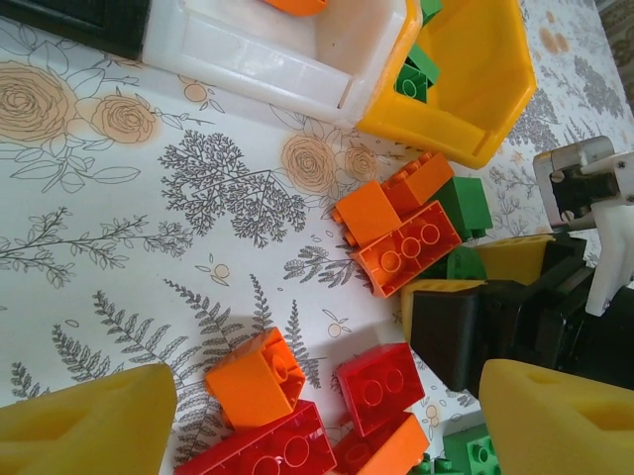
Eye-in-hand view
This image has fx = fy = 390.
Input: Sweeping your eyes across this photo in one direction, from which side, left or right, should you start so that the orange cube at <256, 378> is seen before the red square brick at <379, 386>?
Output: left
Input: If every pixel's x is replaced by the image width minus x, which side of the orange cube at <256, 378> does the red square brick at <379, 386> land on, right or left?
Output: left
